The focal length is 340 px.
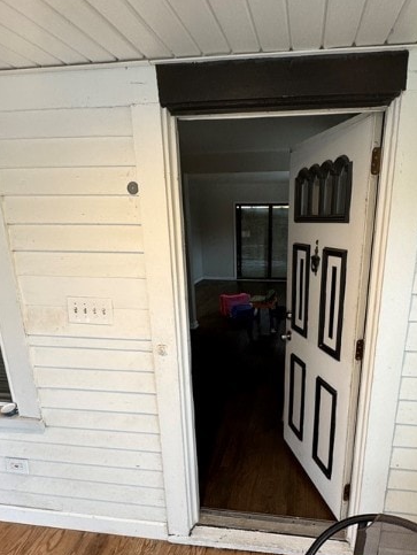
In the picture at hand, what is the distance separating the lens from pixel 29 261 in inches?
66.9

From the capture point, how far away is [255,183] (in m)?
8.62

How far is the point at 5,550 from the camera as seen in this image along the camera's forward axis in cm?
176

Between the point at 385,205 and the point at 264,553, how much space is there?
5.78 ft

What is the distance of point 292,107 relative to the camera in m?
1.39

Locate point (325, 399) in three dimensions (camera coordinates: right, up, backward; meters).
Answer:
(0.64, -0.67, -1.71)

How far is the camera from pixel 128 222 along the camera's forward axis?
5.09 ft

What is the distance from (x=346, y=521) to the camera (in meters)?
0.88

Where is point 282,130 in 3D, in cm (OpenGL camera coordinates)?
(59, 108, -273)

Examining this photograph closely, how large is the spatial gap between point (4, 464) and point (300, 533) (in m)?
1.64

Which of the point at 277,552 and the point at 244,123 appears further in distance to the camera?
the point at 244,123

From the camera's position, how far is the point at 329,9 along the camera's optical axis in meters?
1.07

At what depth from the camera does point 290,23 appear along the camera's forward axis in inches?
45.4

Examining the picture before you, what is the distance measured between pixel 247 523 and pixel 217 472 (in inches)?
18.9

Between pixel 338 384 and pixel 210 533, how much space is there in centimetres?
104

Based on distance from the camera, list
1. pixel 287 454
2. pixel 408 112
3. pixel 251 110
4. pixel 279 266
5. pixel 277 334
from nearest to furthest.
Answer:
pixel 408 112 < pixel 251 110 < pixel 287 454 < pixel 277 334 < pixel 279 266

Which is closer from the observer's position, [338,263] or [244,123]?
[338,263]

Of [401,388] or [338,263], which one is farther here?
[338,263]

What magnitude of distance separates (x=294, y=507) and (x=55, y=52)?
2.36 meters

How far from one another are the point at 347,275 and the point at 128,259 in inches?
38.9

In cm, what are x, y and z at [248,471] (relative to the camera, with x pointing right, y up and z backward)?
(27, -130, -207)

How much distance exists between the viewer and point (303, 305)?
6.51 feet

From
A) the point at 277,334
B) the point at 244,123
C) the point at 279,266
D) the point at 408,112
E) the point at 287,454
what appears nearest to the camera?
the point at 408,112
